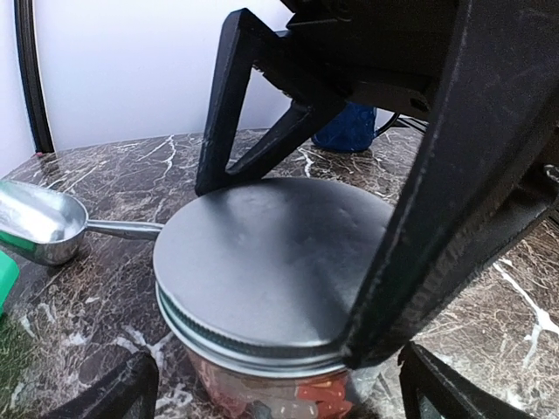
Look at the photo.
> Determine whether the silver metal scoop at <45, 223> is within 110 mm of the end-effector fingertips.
No.
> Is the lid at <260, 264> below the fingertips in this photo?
No.
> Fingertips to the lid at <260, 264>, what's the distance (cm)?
4.2 cm.
